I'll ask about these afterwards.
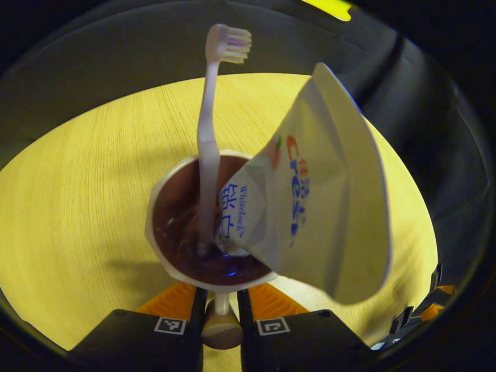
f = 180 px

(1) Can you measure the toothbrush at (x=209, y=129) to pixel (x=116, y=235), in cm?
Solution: About 17 centimetres apart.
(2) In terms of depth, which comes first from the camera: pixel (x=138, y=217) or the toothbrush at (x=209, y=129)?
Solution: The toothbrush at (x=209, y=129) is closer.
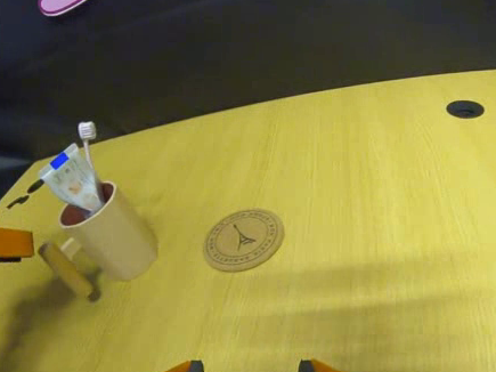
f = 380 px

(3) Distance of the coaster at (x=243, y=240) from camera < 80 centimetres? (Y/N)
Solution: Y.
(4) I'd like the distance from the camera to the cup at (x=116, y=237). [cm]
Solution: About 38 centimetres.
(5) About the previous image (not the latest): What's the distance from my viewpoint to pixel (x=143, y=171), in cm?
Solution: About 20 centimetres from the camera.
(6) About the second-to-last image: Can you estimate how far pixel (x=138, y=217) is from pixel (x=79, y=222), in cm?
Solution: Straight line: 9 centimetres.
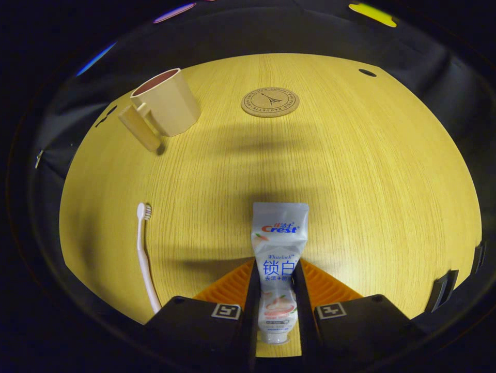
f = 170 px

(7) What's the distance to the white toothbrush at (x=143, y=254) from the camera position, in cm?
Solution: 17 centimetres from the camera.
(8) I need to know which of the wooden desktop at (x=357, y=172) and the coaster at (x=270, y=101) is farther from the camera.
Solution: The coaster, by depth.
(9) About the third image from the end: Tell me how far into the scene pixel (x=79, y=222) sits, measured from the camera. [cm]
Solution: It's 15 centimetres away.
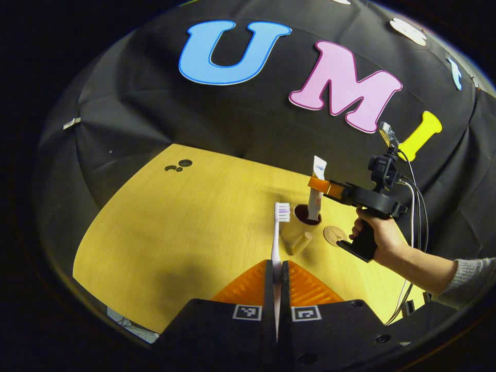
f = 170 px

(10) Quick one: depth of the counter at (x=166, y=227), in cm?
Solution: Approximately 36 centimetres.
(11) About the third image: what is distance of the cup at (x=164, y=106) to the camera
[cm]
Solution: Looks like 19 centimetres.
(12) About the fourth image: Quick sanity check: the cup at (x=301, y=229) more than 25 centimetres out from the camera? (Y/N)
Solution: Y.
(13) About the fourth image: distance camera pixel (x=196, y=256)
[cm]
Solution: Around 32 centimetres.
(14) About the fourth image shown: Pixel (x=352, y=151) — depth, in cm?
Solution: The depth is 54 centimetres.
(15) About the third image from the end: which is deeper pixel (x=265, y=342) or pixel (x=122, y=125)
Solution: Pixel (x=122, y=125) is the more distant one.
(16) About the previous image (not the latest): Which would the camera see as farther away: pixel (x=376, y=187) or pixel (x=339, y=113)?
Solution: Looks like pixel (x=339, y=113).
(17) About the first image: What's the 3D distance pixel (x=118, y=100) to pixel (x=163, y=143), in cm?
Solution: Somewhere around 19 centimetres.
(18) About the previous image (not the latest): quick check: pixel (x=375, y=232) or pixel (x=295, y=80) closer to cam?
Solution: Pixel (x=375, y=232) is closest.
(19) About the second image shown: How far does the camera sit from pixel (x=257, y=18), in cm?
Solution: It's about 51 centimetres away.
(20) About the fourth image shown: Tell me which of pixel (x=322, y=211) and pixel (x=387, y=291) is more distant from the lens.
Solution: Pixel (x=322, y=211).
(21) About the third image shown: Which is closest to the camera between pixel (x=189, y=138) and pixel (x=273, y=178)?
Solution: Pixel (x=273, y=178) is nearer the lens.
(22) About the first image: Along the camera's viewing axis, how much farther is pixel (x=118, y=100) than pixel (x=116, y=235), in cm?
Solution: Pixel (x=118, y=100) is farther by 10 centimetres.
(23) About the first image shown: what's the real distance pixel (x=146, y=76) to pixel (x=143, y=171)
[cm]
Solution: 21 centimetres
